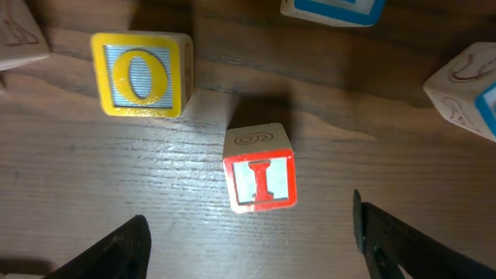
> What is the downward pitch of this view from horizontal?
65°.
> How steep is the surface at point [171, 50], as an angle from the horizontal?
3°.
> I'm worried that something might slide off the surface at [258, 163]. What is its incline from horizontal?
4°.
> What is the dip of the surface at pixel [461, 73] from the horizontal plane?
88°.
